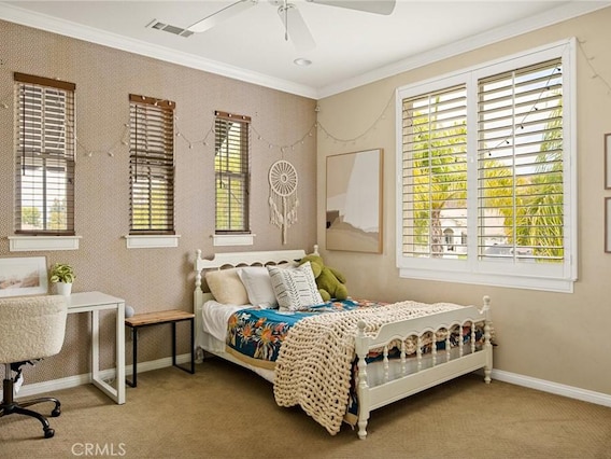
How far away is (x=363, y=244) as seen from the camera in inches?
194

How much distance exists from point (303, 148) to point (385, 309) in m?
2.32

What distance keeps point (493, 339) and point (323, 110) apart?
3.08m

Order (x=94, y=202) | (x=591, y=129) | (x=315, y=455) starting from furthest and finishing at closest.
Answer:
1. (x=94, y=202)
2. (x=591, y=129)
3. (x=315, y=455)

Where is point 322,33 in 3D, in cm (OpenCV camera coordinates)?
(14, -160, 392)

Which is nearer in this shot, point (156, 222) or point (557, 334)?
point (557, 334)

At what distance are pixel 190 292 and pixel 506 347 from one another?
2.80 m

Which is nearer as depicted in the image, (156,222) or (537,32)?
(537,32)

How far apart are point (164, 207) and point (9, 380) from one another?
6.01 feet

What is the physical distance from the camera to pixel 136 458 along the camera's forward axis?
2.62m

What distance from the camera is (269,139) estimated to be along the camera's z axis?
201 inches

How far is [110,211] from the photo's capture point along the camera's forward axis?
4.01 m

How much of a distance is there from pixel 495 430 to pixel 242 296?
7.73 feet

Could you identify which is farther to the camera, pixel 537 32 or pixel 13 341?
pixel 537 32

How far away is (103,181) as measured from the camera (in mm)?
3984

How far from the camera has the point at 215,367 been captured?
14.1 ft

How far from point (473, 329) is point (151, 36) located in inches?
139

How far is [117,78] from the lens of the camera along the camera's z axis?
408cm

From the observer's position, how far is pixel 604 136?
3266mm

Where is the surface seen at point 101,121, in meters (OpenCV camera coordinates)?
(-1.67, -0.89, 3.98)

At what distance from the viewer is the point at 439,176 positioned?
4.24 m

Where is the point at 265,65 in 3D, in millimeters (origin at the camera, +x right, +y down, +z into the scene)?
(-393, -1606, 4695)

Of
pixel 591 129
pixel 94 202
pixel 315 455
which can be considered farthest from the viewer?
pixel 94 202
